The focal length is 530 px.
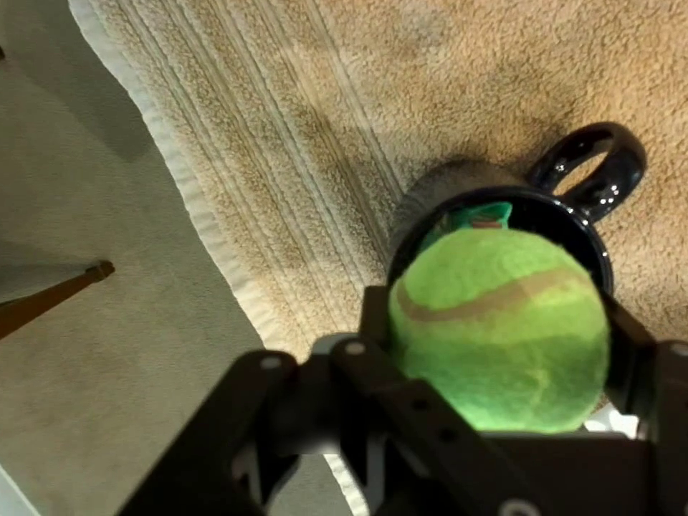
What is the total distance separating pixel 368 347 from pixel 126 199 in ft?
3.615

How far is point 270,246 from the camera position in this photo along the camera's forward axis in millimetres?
288

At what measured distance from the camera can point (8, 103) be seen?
43.00 inches

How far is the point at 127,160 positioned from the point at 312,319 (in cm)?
92.9

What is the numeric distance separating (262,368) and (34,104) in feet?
3.884

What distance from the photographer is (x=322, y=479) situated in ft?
4.326

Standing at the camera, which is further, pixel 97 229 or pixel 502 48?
pixel 97 229

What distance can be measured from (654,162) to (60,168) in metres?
1.138

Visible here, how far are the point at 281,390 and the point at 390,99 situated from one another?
0.610 feet

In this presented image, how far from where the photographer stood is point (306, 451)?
119 millimetres

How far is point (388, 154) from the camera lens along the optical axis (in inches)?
10.49

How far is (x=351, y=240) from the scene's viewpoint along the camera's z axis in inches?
11.00

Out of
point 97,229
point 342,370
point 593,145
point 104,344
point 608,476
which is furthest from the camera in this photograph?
point 104,344

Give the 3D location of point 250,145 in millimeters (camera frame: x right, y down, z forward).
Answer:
(-48, -58, 275)

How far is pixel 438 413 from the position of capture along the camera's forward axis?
9.1cm

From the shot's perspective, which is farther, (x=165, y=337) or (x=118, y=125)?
(x=165, y=337)

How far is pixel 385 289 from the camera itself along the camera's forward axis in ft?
0.508

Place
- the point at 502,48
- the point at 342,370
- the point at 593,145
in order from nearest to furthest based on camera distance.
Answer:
the point at 342,370, the point at 593,145, the point at 502,48

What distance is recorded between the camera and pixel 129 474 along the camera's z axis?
4.350 feet

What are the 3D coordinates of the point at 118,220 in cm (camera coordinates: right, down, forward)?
(-46.5, -7.8, 113.2)

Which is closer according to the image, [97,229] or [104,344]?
[97,229]

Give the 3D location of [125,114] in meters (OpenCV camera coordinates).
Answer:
(-0.426, -0.282, 1.068)
